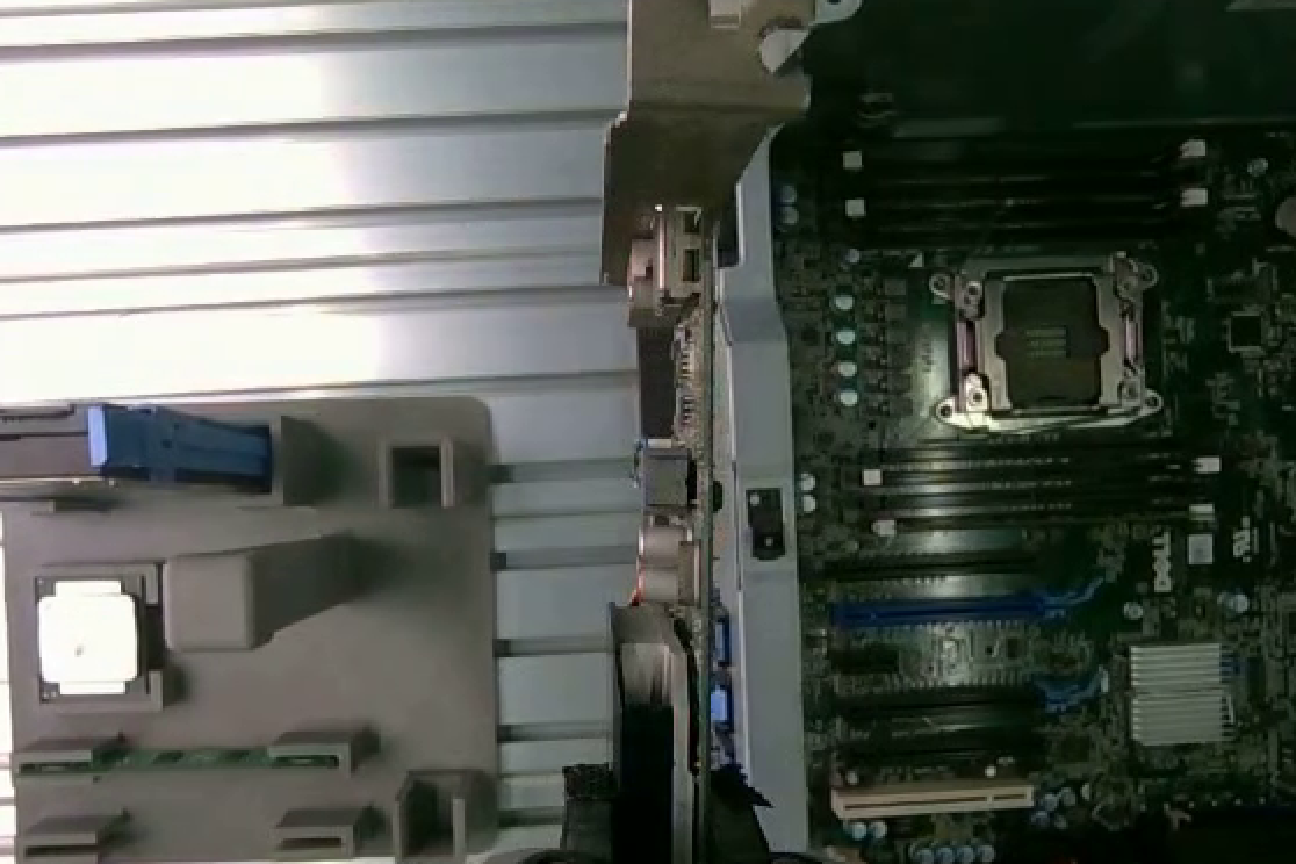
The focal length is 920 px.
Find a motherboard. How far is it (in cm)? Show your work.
Pixel: (1074, 356)
Edge pixels: (1067, 140), (1067, 834)
Apparent size = 834 - 140 = 694 px
True size ≈ 30.7 cm
Depth = focal length * true size / apparent size = 920 * 30.7 / 694 = 40.7 cm
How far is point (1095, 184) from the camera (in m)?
0.40
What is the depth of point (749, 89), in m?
0.12
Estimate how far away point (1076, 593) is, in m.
0.40
